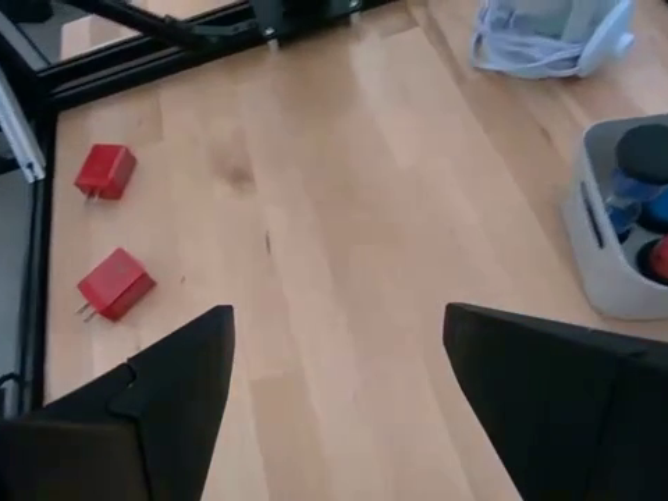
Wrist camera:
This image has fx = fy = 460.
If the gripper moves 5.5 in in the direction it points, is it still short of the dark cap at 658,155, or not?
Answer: yes
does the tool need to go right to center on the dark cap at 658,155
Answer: yes
